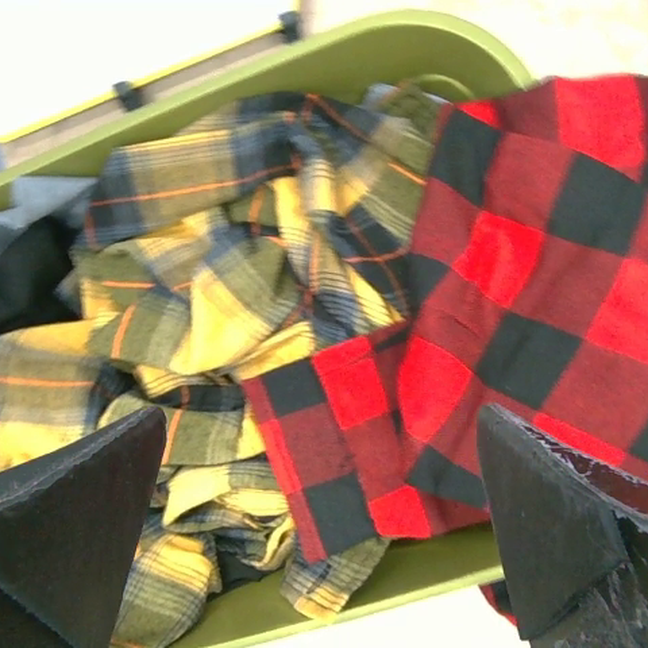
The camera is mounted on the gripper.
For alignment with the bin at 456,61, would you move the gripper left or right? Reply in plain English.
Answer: To grasp the bin at 456,61, the jaws have to slide right.
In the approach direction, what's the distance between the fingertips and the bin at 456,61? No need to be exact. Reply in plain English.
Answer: The fingertips would come level with the bin at 456,61 after a forward move of 201 mm.
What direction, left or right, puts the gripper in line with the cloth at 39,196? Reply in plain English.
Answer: The cloth at 39,196 is positioned to the gripper's left.
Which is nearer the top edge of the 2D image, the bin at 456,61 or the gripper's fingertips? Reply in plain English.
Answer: The bin at 456,61 is nearer the top of the 2D image than the gripper's fingertips.
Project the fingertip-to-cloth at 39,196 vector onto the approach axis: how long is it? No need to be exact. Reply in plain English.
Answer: The fingertips would come level with the cloth at 39,196 after a forward move of 168 mm.
